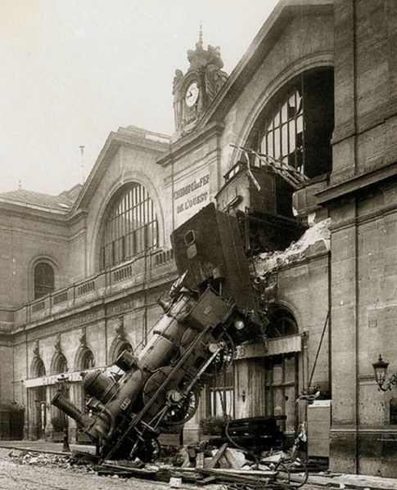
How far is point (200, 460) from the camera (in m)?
17.000
